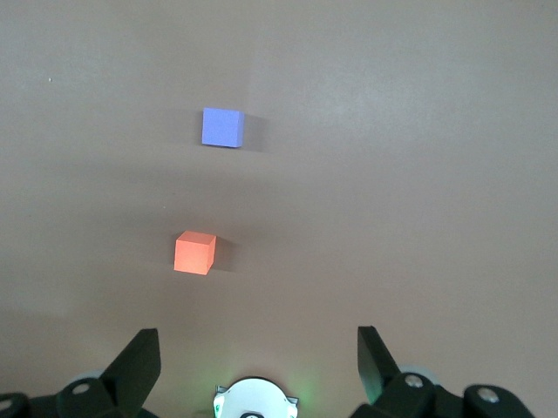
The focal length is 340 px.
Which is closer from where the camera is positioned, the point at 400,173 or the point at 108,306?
the point at 400,173

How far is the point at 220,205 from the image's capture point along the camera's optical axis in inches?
25.93

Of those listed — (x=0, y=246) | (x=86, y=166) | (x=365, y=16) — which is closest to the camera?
(x=365, y=16)

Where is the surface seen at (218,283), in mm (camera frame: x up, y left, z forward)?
(-152, 130, 700)

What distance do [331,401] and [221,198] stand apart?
521 mm

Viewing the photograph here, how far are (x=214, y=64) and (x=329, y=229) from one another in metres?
0.368

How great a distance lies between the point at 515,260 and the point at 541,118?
26.7 cm

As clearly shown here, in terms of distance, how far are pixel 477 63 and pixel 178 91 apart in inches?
20.61

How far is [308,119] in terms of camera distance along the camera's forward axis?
23.97 inches

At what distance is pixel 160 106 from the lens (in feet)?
2.027

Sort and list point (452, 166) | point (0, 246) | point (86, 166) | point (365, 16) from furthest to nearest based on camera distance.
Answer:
point (0, 246) > point (86, 166) > point (452, 166) > point (365, 16)

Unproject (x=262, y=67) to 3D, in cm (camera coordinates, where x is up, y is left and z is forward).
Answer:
(25.2, 3.2, 59.1)

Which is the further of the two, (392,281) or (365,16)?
(392,281)

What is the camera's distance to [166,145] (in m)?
0.636

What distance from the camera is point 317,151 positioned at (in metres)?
0.622

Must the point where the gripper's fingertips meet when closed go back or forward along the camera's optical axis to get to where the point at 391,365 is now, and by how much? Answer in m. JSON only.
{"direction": "back", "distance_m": 0.050}

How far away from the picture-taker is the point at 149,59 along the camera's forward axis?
0.599m

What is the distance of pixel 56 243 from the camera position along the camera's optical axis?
69.9cm

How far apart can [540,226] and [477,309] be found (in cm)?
20.0

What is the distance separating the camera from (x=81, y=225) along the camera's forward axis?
2.251 ft

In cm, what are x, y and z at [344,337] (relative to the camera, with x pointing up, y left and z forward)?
(-27.0, -13.5, 71.4)

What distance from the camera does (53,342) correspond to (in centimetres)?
76.1

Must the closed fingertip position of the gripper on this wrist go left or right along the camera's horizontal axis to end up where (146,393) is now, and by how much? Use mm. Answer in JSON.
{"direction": "left", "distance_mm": 43}

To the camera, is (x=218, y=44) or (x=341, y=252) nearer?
(x=218, y=44)

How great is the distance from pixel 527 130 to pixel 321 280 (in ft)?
1.526

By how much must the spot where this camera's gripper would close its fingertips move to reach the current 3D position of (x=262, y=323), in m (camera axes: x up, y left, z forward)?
(-0.181, 0.028, 0.553)

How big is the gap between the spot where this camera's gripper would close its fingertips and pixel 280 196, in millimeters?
491
